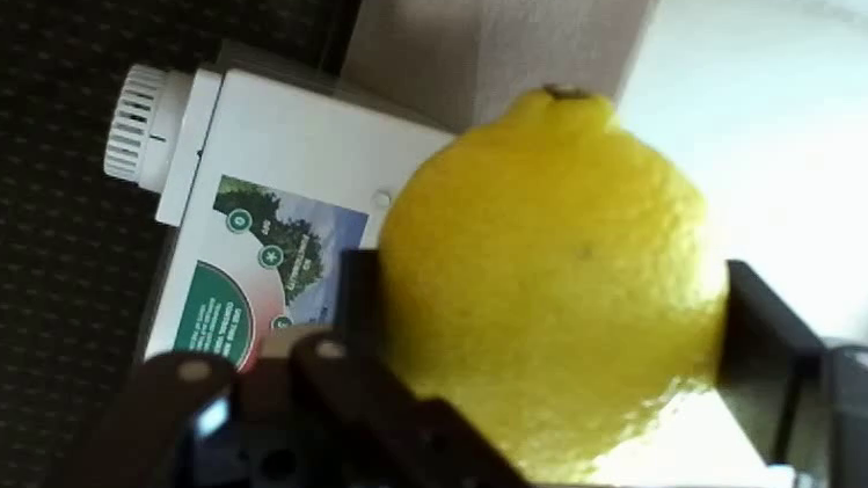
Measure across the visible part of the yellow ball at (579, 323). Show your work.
Physical size: about 6.0 cm
Edge pixels: (442, 148), (656, 421)
Apparent size = sqrt((656 - 442)^2 + (421 - 148)^2) = 347 px
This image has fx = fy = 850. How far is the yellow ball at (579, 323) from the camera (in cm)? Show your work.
Distance from the camera = focal length * physical size / apparent size = 850 * 6.0 / 347 = 14.7 cm
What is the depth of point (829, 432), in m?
0.101
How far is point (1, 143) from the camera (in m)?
0.948
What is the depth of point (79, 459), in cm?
9.5
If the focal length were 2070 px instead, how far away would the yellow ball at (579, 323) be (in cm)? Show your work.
Distance from the camera = focal length * physical size / apparent size = 2070 * 6.0 / 347 = 35.8 cm
